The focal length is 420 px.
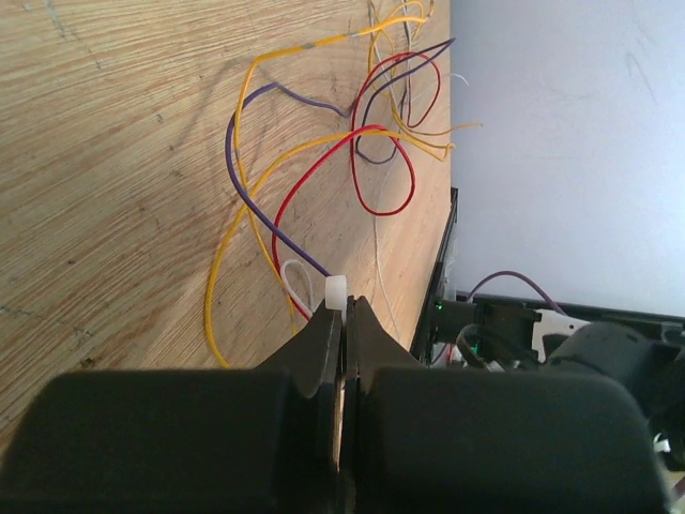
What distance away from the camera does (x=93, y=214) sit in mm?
106

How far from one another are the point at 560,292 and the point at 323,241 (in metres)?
0.807

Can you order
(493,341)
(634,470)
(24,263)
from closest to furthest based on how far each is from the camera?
(634,470) → (24,263) → (493,341)

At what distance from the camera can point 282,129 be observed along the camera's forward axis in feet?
0.619

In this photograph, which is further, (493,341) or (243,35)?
(493,341)

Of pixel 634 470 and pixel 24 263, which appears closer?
pixel 634 470

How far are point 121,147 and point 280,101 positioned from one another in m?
0.090

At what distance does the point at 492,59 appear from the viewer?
2.163 ft

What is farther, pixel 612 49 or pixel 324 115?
pixel 612 49

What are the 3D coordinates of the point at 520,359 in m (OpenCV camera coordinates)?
(0.220, 0.125, 0.517)

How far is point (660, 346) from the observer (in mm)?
239

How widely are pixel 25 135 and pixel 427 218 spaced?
0.509m

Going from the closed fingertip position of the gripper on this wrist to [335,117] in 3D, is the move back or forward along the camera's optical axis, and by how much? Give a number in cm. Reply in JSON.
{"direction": "forward", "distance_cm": 9.3}

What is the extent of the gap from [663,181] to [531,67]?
0.977 ft

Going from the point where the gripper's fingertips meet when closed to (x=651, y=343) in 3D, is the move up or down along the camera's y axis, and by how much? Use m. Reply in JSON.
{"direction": "down", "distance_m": 0.031}

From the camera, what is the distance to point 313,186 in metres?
0.224

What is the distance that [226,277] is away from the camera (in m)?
0.160

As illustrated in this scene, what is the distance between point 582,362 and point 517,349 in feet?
1.041

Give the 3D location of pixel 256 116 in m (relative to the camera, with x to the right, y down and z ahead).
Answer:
(-0.035, -0.057, 0.169)

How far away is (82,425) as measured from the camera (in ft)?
0.104

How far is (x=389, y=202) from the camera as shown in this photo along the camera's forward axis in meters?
0.373

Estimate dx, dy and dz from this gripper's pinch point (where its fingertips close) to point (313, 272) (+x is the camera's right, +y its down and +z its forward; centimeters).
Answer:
(-1.0, -1.0, 8.3)

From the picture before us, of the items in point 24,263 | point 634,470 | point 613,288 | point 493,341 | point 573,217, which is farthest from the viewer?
point 613,288

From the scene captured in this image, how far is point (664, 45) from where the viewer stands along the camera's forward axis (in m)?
0.586

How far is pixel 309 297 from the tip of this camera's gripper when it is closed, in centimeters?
8.4

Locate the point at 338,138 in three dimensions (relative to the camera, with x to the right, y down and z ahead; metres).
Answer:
(-0.003, -0.071, 0.250)

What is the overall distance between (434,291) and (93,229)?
555mm
